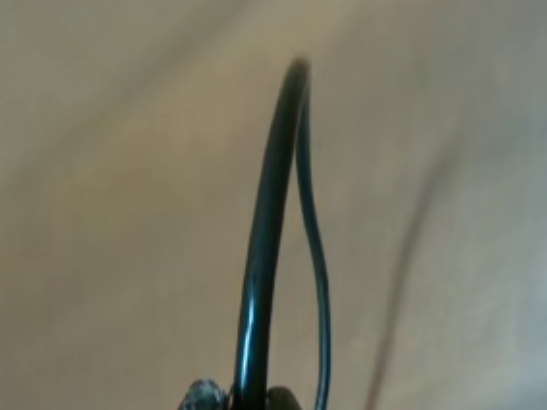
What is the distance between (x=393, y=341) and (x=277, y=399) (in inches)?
7.97

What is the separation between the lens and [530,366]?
0.242 meters

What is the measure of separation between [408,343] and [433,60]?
0.126 m

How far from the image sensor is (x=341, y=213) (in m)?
0.305

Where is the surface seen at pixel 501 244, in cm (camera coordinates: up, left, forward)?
(-1.6, -9.2, 25.5)

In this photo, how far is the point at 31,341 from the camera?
463mm

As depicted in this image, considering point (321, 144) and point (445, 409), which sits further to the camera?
point (321, 144)

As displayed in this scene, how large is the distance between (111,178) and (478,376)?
27.4 cm

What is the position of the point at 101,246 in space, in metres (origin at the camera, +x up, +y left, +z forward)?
(-0.028, 0.117, 0.425)

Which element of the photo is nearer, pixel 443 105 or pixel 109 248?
pixel 443 105

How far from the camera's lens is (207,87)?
37.8 centimetres

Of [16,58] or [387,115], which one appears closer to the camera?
[387,115]

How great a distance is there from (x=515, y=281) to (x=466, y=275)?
0.78 inches

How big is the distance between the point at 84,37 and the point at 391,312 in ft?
0.895

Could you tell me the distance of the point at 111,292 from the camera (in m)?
0.411

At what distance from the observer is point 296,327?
31.3 centimetres

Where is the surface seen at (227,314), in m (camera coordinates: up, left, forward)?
(-0.059, 0.025, 0.344)

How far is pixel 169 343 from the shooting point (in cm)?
37.0

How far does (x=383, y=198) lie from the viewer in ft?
0.954

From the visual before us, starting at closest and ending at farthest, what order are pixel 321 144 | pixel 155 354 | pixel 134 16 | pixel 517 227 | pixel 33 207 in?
pixel 517 227, pixel 321 144, pixel 155 354, pixel 134 16, pixel 33 207

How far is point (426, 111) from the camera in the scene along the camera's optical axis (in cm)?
28.3

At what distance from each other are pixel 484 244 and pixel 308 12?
6.17 inches

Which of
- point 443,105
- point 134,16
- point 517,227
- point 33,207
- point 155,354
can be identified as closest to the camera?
point 517,227
